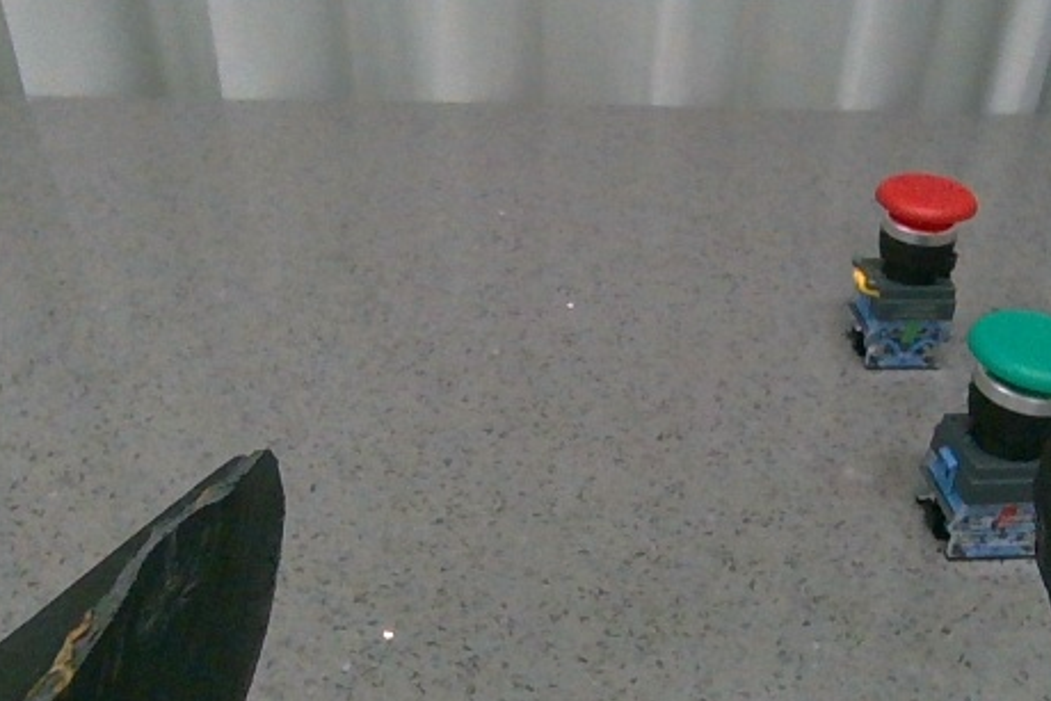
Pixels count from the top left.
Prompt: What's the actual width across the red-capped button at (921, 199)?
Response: The breadth of the red-capped button at (921, 199) is about 1.5 in.

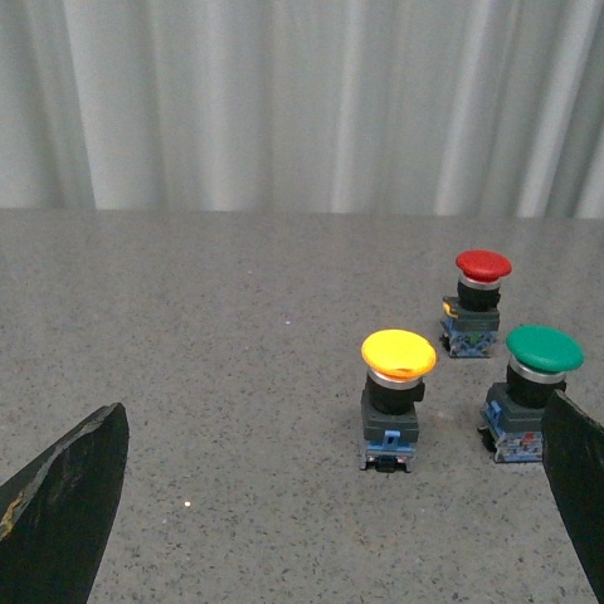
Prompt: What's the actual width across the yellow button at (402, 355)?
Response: The breadth of the yellow button at (402, 355) is about 1.5 in.

